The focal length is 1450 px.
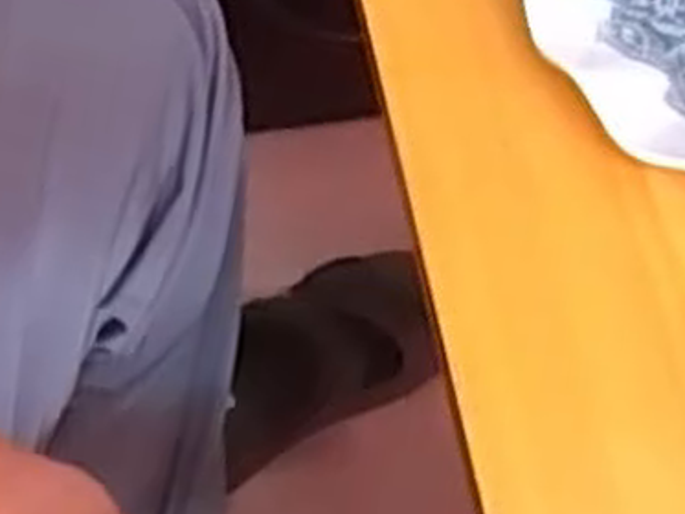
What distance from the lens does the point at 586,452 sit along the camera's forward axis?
39.9 centimetres

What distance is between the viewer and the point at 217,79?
1.802 feet

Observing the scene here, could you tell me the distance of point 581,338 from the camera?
423 millimetres

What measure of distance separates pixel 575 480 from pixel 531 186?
0.10 meters

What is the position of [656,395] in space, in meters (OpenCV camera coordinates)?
(0.089, 0.039, 0.407)

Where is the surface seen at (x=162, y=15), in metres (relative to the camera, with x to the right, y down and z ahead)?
(-0.065, -0.087, 0.528)

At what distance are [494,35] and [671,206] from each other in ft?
0.29

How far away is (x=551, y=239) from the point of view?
44.6 centimetres

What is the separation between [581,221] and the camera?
44.9 cm

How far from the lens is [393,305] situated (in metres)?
0.92

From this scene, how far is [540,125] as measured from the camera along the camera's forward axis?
469mm

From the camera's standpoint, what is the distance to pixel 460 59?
0.49 m

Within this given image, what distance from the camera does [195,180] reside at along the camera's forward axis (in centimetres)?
54.7

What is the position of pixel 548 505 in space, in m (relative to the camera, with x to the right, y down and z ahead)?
(0.056, 0.068, 0.392)
